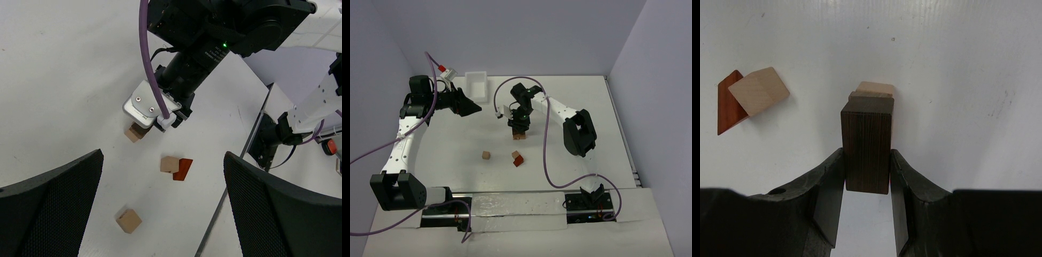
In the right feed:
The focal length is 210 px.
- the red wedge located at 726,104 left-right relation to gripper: left
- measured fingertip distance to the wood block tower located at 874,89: 0.06 m
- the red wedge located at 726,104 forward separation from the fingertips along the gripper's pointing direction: 0.05 m
